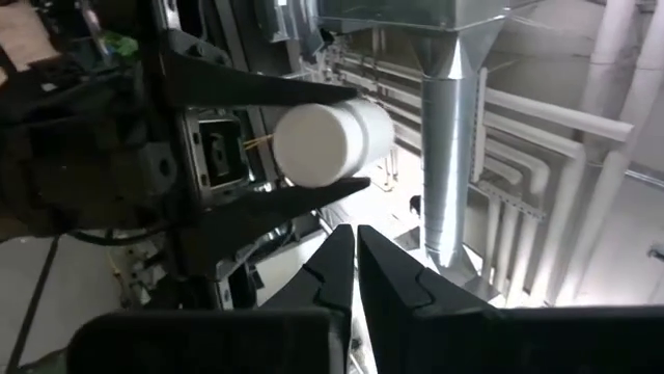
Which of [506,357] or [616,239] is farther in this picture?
[616,239]

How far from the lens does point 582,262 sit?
1.972m

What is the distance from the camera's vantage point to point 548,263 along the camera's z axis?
218.5cm

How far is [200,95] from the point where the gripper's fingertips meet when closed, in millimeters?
81

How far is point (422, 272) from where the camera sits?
0.072 m

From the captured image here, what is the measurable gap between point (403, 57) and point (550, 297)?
213.5cm

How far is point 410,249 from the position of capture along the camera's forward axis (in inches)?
123.58

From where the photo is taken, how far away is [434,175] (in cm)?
234.4

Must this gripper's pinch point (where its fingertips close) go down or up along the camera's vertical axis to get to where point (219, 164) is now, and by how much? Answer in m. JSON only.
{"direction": "up", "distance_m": 0.027}

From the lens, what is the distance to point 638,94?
1.429 meters

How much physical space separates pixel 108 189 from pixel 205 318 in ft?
0.427

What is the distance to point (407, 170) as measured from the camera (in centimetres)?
342.1

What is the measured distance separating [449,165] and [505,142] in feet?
1.228

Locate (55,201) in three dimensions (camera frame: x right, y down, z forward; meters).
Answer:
(-0.118, 0.007, 0.144)

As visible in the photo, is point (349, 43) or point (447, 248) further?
point (349, 43)

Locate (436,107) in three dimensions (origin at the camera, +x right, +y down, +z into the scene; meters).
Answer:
(0.648, -0.475, 2.071)

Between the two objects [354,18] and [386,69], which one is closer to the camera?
[354,18]

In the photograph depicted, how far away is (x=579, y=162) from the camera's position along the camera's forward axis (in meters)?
1.751

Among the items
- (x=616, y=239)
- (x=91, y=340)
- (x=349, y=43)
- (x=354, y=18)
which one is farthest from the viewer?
(x=349, y=43)

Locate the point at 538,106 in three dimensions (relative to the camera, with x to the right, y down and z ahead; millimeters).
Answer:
(1159, -436, 1865)

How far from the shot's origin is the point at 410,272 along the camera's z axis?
72 mm

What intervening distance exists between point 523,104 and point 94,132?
2.233 m

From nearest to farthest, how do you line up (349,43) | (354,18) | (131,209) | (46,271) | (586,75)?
(131,209), (586,75), (354,18), (46,271), (349,43)

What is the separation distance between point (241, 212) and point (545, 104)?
2140mm

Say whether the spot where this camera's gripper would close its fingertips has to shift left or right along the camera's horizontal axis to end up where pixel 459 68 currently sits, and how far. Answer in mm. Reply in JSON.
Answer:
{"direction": "right", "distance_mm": 703}

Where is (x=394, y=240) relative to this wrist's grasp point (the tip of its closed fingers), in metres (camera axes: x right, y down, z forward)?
(0.632, 0.535, 3.279)

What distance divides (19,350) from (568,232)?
11.829 feet
